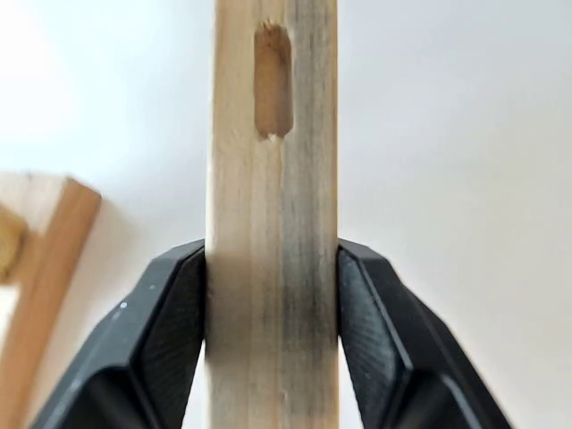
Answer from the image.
The scene depth at the spot at pixel 307,124 is eighty-six millimetres.
The camera's distance to the spot at pixel 296,118 comes out to eighty-six millimetres.
As the crow flies, the spot at pixel 307,124 to the spot at pixel 327,236 is thirty-six millimetres.
Comparing how far the spot at pixel 327,236 and the spot at pixel 151,332 are from the camera, the farther is the spot at pixel 327,236.
The estimated depth of the spot at pixel 256,210 from the camera is eighty-four millimetres.
From the viewpoint of this photo, the spot at pixel 192,291 is seventy-four millimetres away.
